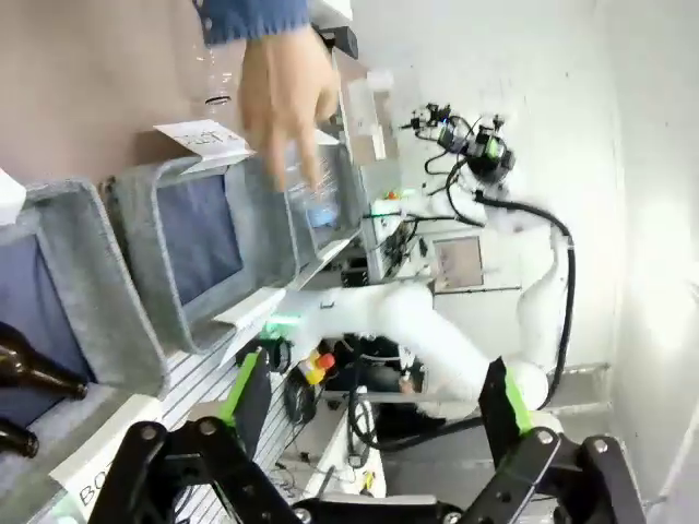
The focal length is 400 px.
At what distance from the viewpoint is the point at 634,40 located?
7.529 feet

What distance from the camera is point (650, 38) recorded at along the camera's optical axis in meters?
2.08

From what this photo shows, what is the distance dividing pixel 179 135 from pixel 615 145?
362.2 centimetres

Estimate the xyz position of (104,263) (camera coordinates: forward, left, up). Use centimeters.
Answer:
(32.4, 23.0, 0.4)

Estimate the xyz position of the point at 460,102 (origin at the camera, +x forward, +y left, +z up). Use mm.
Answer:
(3121, -956, 1427)

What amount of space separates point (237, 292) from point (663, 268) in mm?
3117

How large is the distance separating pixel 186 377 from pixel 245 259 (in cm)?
25.2

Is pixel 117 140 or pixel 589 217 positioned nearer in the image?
pixel 117 140

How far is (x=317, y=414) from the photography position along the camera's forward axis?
117.9 centimetres

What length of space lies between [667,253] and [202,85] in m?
3.15

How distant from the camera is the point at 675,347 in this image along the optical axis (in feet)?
6.97

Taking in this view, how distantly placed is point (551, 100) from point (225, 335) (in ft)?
11.29

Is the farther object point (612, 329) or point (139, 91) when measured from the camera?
point (612, 329)

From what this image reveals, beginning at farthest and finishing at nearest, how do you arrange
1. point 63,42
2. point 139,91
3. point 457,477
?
point 457,477, point 139,91, point 63,42

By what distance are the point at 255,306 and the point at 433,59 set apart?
128.00 inches

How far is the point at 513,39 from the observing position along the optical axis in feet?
9.30

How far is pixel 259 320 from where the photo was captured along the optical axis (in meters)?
0.57

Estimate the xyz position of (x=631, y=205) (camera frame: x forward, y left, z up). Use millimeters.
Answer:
(2811, -2461, 541)

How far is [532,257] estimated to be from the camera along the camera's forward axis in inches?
124.74

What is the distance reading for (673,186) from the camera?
7.154 ft

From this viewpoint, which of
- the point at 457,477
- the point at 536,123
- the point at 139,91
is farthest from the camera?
the point at 536,123

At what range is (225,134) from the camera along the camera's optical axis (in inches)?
20.79
